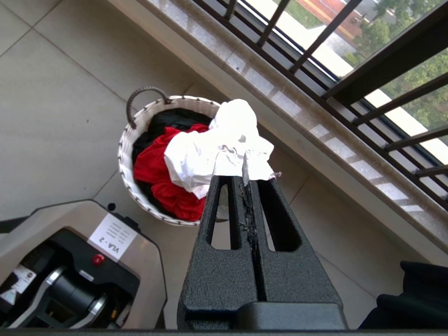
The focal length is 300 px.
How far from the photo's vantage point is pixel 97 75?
36.78 inches

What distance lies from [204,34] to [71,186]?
0.591 metres

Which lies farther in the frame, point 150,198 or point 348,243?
point 348,243

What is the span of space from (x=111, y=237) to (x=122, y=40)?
62.7 centimetres

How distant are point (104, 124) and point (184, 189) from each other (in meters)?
0.422

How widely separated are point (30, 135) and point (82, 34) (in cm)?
35.8

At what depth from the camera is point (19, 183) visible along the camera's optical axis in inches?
34.22

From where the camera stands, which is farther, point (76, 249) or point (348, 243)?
point (348, 243)

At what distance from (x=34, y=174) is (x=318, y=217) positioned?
92.0 cm

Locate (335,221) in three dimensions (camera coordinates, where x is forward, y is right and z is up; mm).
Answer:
(1046, 381, -183)

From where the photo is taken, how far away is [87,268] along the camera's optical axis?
719 millimetres

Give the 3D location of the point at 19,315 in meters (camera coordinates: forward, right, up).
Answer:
(0.703, -0.496, -0.356)

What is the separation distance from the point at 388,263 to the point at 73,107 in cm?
117.0

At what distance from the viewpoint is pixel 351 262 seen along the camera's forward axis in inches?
40.88

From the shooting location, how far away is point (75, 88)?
3.017 feet

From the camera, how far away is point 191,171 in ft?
1.994

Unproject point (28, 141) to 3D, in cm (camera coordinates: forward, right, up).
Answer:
(88.4, -59.1, 7.9)

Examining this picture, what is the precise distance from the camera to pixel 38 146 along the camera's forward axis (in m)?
0.886

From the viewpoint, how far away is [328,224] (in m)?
1.043

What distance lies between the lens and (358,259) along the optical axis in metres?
1.042
